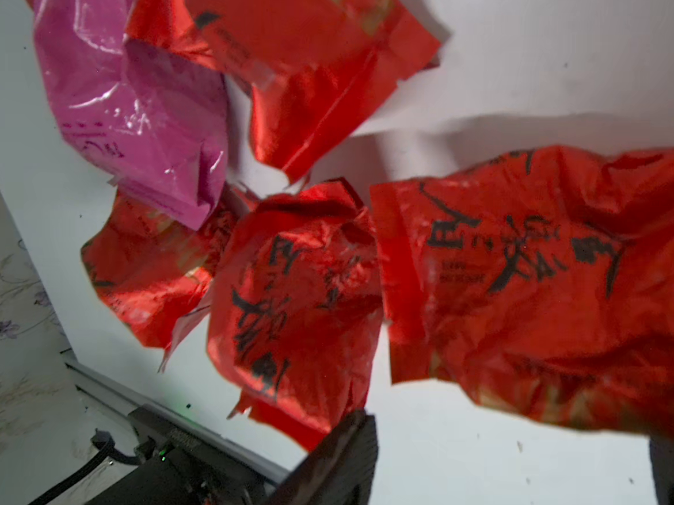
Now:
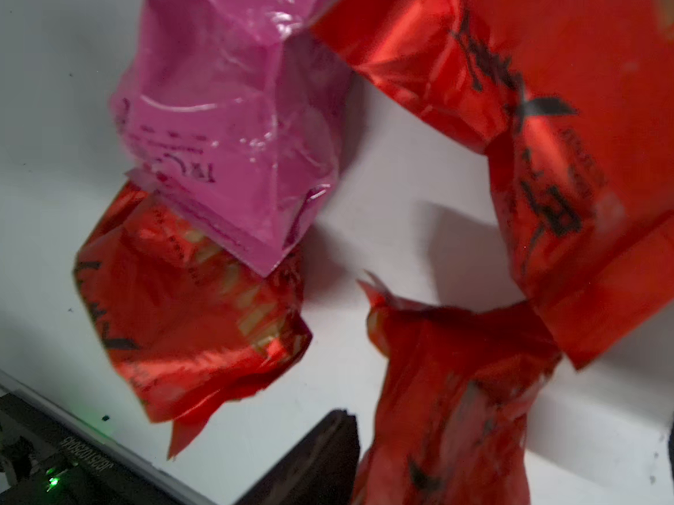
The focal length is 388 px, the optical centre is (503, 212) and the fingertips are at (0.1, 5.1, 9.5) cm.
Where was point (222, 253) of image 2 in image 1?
[172, 222]
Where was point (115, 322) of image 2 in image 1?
[100, 272]
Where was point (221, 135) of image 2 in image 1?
[110, 119]
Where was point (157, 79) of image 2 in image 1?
[57, 89]
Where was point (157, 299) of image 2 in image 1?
[129, 256]
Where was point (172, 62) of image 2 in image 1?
[64, 77]
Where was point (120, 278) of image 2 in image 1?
[105, 247]
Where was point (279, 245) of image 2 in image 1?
[194, 202]
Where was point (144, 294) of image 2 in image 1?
[121, 254]
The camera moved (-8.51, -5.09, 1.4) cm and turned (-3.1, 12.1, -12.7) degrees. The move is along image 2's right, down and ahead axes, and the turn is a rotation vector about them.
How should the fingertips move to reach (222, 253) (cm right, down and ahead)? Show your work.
In image 1: (172, 222)
Lens distortion: small
Corrected for the turn = (172, 222) rotated by (3.1, -12.1, 12.7) degrees = (5, 98)
Parallax in x = 5 - 222 = -217 px
Pixels from centre = 5 - 503 = -498 px
Depth = (focal length * move right - pixels from centre * move ahead) / parallax = (388 * (-8.51) - (-498) * 1.4) / (-217) = (-3301.88 - (-697.2)) / (-217) = -2604.68 / (-217) = 12.0 cm
Right of the camera = (x - centre x) * depth / focal length = (222 - 503) * 12.0 / 388 = -8.7 cm
Down from the camera = (y - centre y) * depth / focal length = (253 - 212) * 12.0 / 388 = 1.3 cm
Offset = (right, down, depth) - fingertips = (-8.7, 1.3, 12.0) - (0.1, 5.1, 9.5) = (-8.8, -3.8, 2.5) cm
Between the fingers? no
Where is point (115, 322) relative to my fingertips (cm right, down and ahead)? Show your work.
In image 1: (100, 272)
Lens distortion: small
Corrected for the turn = (100, 272) rotated by (3.1, -12.1, 12.7) degrees = (-124, 137)
Parallax in x = -124 - 115 = -239 px
Pixels from centre = -124 - 503 = -627 px
Depth = (focal length * move right - pixels from centre * move ahead) / parallax = (388 * (-8.51) - (-627) * 1.4) / (-239) = (-3301.88 - (-877.8)) / (-239) = -2424.08 / (-239) = 10.1 cm
Right of the camera ≈ -10.2 cm
Down from the camera ≈ 2.7 cm
Offset = (right, down, depth) - fingertips = (-10.2, 2.7, 10.1) - (0.1, 5.1, 9.5) = (-10.3, -2.4, 0.6) cm
Between the fingers? no
